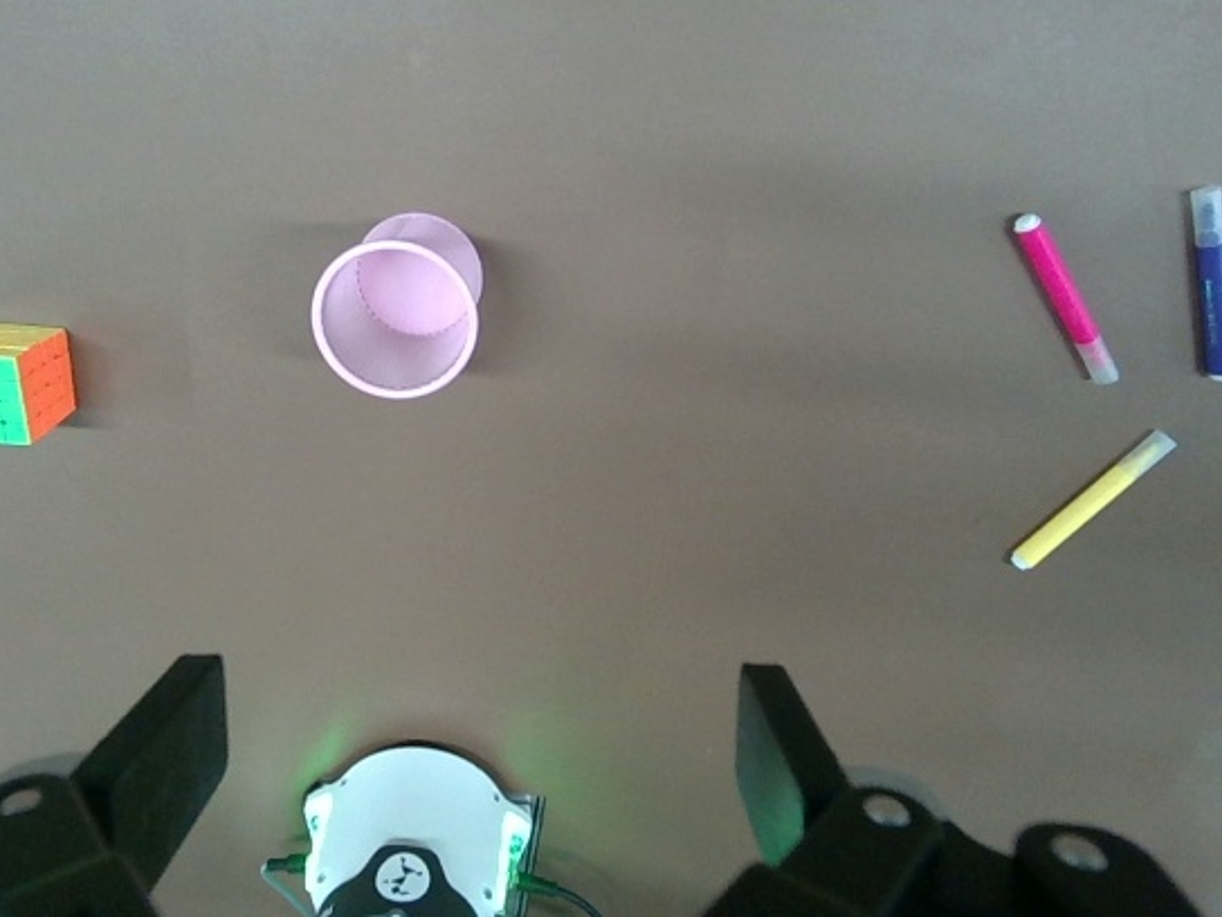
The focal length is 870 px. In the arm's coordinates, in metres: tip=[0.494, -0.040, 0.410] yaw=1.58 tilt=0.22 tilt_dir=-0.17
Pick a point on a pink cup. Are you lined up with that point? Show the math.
Pink cup: at (391, 304)
Spot straight below the gripper: (545, 287)
Offset right in the image: about -0.098 m
Offset up in the image: about -0.008 m
Image right, in the arm's axes = (cos(yaw), sin(yaw)) = (cos(1.58), sin(1.58)) = (-0.009, 1.000)
Image up, in the arm's axes = (-sin(yaw), cos(yaw)) = (-1.000, -0.009)
Move = offset right * image right + offset up * image up = -0.098 * (-0.009, 1.000) + (-0.008) * (-1.000, -0.009) = (0.009, -0.098) m
New position = tip + move = (0.494, -0.040) + (0.009, -0.098) = (0.503, -0.138) m
Distance to move = sqrt(0.009^2 + (-0.098)^2) = 0.098 m
Lined up (within 0.02 m)? 0.098 >= 0.02, so no
